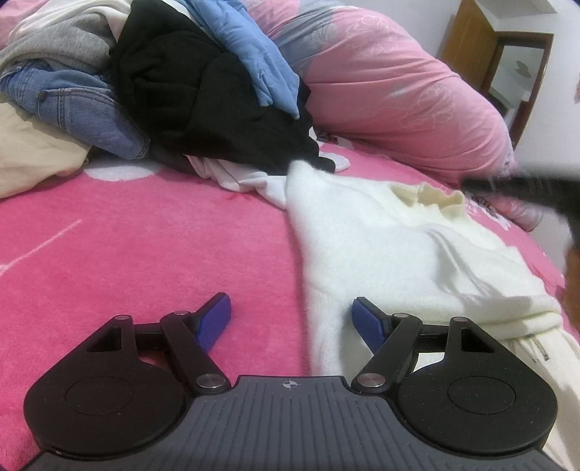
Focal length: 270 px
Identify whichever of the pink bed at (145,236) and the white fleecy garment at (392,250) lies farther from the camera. I think the white fleecy garment.
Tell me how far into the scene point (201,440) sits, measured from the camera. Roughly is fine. I'd say 4 centimeters.
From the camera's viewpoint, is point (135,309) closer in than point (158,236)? yep
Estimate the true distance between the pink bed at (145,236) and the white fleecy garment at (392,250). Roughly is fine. Looks like 18 centimeters.
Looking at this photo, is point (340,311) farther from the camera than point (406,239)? nope
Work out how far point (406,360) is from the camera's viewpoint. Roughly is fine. It's about 7 centimeters away.
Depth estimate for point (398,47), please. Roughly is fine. It's 38 centimeters away.
